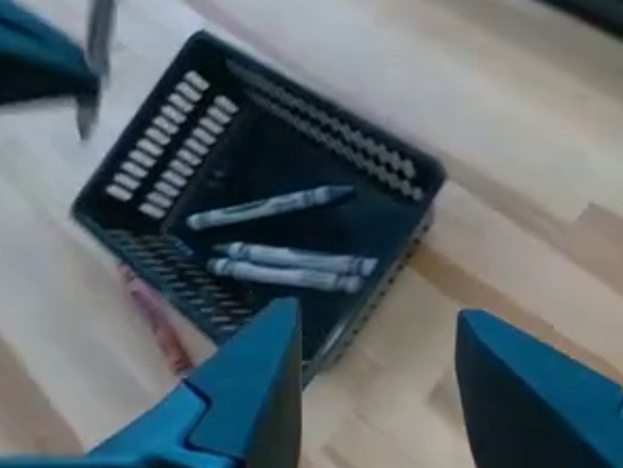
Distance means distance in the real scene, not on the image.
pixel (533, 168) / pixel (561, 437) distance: 0.251 m
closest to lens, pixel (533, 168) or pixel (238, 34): pixel (533, 168)
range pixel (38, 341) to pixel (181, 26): 0.205 m
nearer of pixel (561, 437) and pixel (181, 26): pixel (561, 437)
